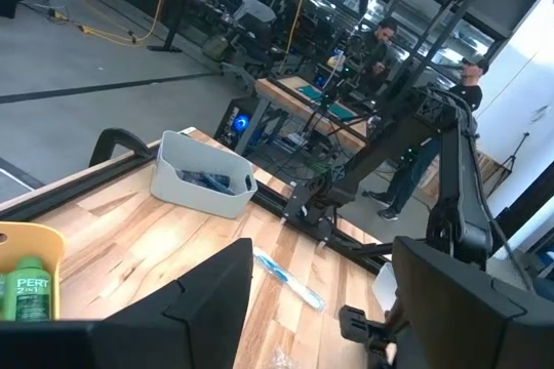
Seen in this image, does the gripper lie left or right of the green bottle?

Right.

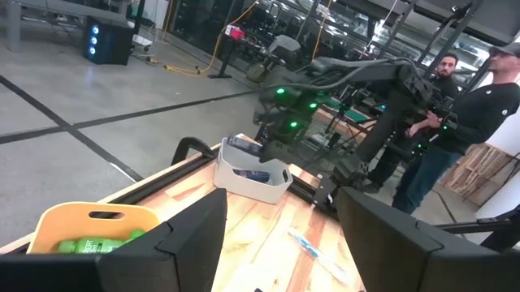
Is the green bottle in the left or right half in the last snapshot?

Left.

